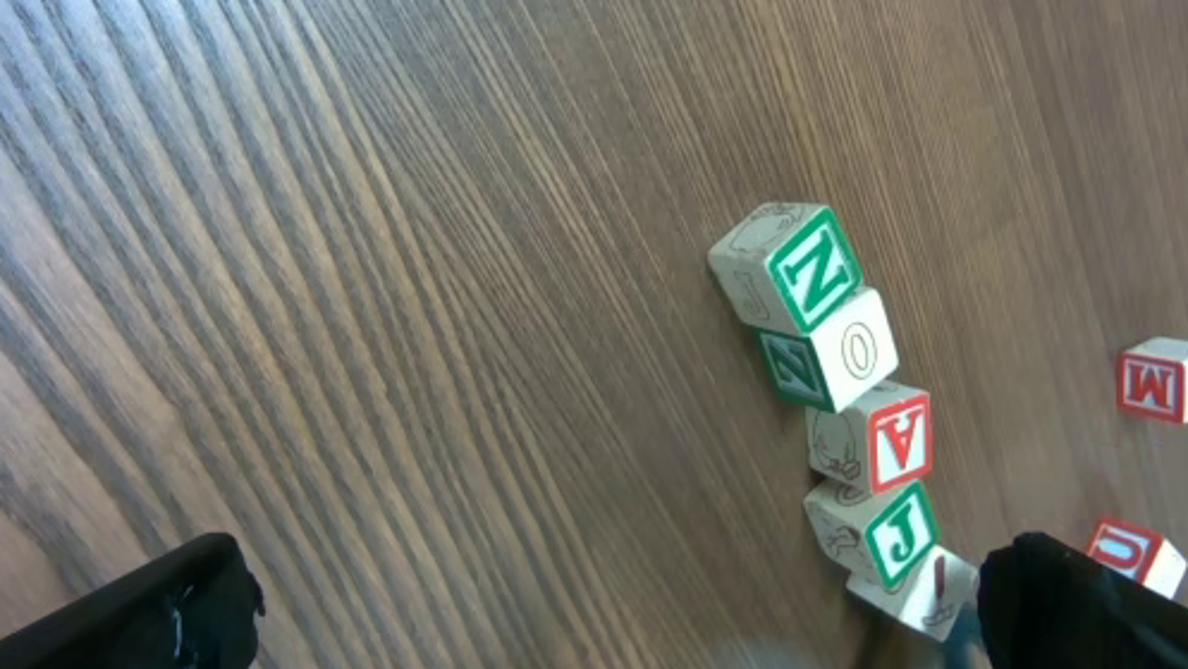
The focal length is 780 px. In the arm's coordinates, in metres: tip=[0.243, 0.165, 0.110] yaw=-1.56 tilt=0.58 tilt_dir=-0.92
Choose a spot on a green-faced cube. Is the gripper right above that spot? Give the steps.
Green-faced cube: at (785, 266)
Going straight down, the gripper lands at: (402, 375)
Gap right in the image ≈ 0.103 m
Gap up in the image ≈ 0.028 m
Image right, in the arm's axes = (cos(yaw), sin(yaw)) = (cos(-1.56), sin(-1.56)) = (0.011, -1.000)
Image up, in the arm's axes = (-sin(yaw), cos(yaw)) = (1.000, 0.011)
Move = gap right × image right + gap up × image up = 0.103 × (0.011, -1.000) + 0.028 × (1.000, 0.011) = (0.029, -0.103) m
New position = tip + move = (0.243, 0.165) + (0.029, -0.103) = (0.272, 0.062) m
Distance to move = √(0.029² + (-0.103)²) = 0.107 m
Lined up (within 0.02 m)? 0.107 ≥ 0.02, so no
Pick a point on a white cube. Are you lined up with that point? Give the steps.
White cube: at (1167, 369)
Going straight down, the gripper lands at: (402, 375)
Gap right in the image ≈ 0.339 m
Gap up in the image ≈ -0.027 m
Image right, in the arm's axes = (cos(yaw), sin(yaw)) = (cos(-1.56), sin(-1.56)) = (0.011, -1.000)
Image up, in the arm's axes = (-sin(yaw), cos(yaw)) = (1.000, 0.011)
Move = gap right × image right + gap up × image up = 0.339 × (0.011, -1.000) + (-0.027) × (1.000, 0.011) = (-0.023, -0.339) m
New position = tip + move = (0.243, 0.165) + (-0.023, -0.339) = (0.220, -0.174) m
Distance to move = √((-0.023)² + (-0.339)²) = 0.340 m
Lined up (within 0.02 m)? 0.340 ≥ 0.02, so no
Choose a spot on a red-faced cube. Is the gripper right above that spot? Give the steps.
Red-faced cube: at (1131, 548)
Going straight down, the gripper lands at: (402, 375)
Gap right in the image ≈ 0.332 m
Gap up in the image ≈ -0.113 m
Image right, in the arm's axes = (cos(yaw), sin(yaw)) = (cos(-1.56), sin(-1.56)) = (0.011, -1.000)
Image up, in the arm's axes = (-sin(yaw), cos(yaw)) = (1.000, 0.011)
Move = gap right × image right + gap up × image up = 0.332 × (0.011, -1.000) + (-0.113) × (1.000, 0.011) = (-0.109, -0.333) m
New position = tip + move = (0.243, 0.165) + (-0.109, -0.333) = (0.134, -0.168) m
Distance to move = √((-0.109)² + (-0.333)²) = 0.350 m
Lined up (within 0.02 m)? 0.350 ≥ 0.02, so no
